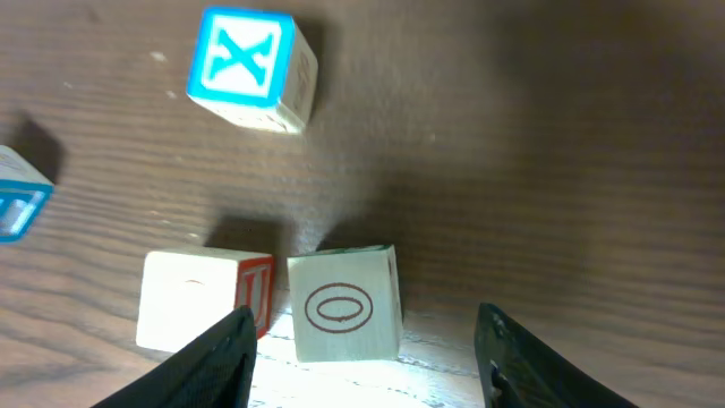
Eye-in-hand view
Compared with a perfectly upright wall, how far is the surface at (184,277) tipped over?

88 degrees

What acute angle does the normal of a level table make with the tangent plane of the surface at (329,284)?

85 degrees

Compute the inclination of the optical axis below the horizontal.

81 degrees

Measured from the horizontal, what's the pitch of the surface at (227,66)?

0 degrees

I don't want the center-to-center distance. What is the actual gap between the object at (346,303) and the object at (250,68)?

43mm

